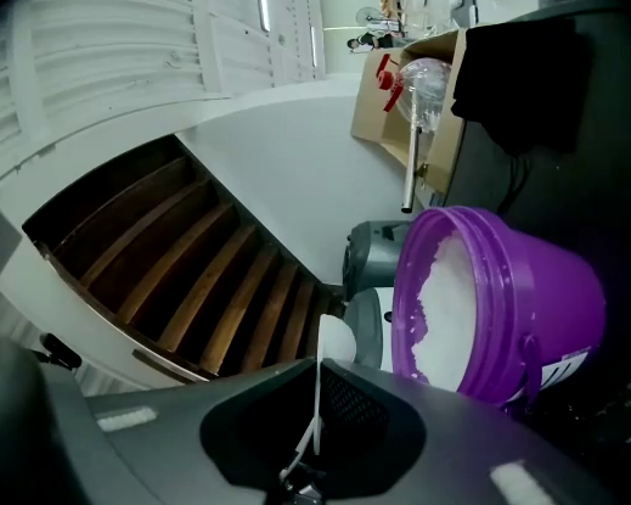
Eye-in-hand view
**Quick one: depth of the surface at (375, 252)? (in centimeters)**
101.6 cm

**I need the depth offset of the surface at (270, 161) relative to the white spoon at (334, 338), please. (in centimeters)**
117.3 cm

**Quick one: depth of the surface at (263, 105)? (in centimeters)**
107.3 cm

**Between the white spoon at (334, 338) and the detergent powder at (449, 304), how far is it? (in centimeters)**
13.4 cm

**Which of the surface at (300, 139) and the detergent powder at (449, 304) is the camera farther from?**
the surface at (300, 139)

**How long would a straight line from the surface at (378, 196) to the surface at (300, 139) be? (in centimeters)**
69.3 cm

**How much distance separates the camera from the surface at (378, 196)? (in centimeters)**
132.4 cm

